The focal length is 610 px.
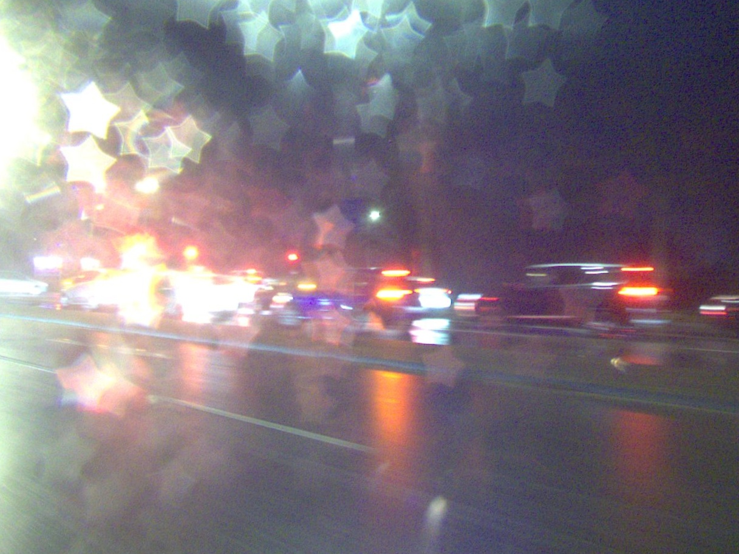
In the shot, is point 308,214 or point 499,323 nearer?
point 499,323

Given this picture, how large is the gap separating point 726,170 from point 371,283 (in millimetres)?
24519

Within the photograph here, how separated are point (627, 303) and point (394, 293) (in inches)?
198

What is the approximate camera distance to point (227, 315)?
723 inches

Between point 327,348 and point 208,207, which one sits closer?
point 327,348

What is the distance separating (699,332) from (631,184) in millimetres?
5721

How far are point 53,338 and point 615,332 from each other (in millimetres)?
12422

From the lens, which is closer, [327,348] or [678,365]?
[678,365]

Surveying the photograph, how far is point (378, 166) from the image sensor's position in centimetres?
3086

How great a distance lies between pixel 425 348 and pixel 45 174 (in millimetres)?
24932

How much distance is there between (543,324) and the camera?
14.4m

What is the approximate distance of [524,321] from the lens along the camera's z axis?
14.6 m

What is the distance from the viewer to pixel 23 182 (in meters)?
28.0

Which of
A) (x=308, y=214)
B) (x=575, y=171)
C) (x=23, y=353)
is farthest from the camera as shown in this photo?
(x=308, y=214)

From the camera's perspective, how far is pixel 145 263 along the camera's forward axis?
51.9 meters

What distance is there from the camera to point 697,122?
22.4m

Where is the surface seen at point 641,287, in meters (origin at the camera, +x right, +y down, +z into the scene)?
(5.83, 0.21, 13.04)

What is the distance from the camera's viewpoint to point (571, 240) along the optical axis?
35744 millimetres

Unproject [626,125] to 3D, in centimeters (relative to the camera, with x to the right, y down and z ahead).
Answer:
(968, -557, 2277)

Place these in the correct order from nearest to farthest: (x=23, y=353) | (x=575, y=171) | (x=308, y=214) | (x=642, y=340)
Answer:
(x=23, y=353), (x=642, y=340), (x=575, y=171), (x=308, y=214)

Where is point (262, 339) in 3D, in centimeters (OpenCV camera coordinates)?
(-215, 121, 1216)

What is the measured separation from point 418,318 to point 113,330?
7557 millimetres

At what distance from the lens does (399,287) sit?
13794 millimetres
